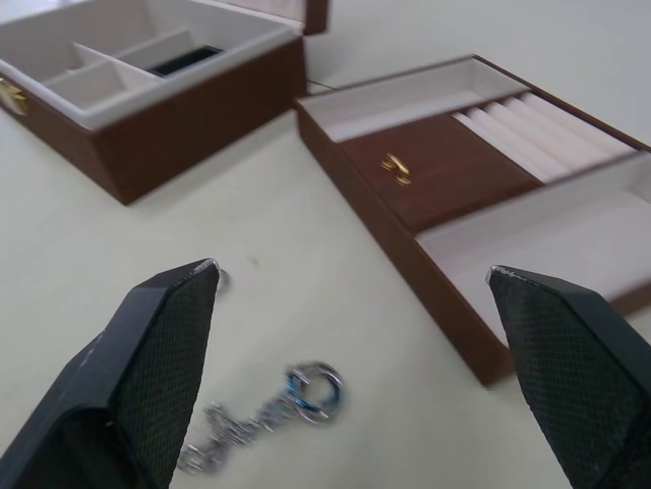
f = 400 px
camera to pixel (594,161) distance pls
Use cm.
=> Close to 20.9 cm.
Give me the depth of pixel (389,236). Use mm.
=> About 194 mm.
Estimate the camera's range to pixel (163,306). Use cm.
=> That's 7.0 cm.
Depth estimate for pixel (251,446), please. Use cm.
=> Approximately 14.3 cm.
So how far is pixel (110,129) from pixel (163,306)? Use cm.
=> Approximately 18.4 cm.
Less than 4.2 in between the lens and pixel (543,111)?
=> no
